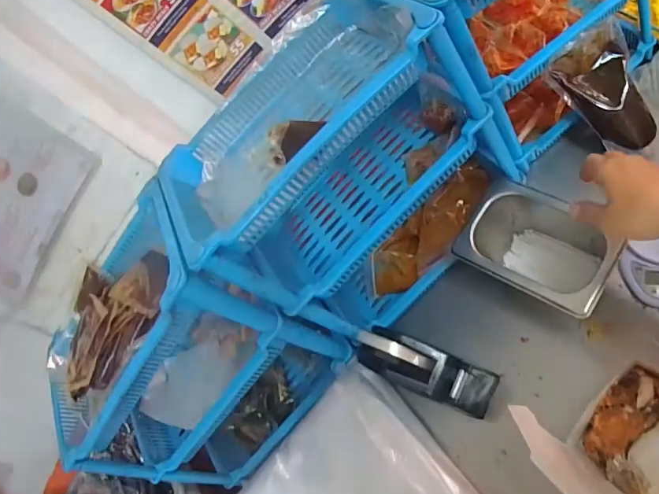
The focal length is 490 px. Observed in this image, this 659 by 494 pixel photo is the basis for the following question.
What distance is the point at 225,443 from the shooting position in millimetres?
737

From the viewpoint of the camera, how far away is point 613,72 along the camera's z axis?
0.51 meters

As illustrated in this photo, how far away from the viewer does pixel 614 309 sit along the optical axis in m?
0.49

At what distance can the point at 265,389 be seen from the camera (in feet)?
2.38

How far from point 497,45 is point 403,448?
1.682ft

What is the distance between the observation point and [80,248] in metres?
0.56

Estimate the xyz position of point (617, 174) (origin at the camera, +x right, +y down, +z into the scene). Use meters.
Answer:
(0.214, -0.061, 0.319)

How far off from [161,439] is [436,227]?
0.54 meters

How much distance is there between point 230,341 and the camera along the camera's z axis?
632 mm

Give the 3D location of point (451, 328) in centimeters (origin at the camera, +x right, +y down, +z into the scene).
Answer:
(16.1, 10.9, 62.2)

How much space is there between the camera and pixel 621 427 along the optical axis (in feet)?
1.26

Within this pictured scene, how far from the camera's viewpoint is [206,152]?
0.56m

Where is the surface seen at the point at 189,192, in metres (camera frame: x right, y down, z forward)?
(-0.162, -0.063, 0.534)

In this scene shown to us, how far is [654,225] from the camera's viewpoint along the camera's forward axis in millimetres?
276
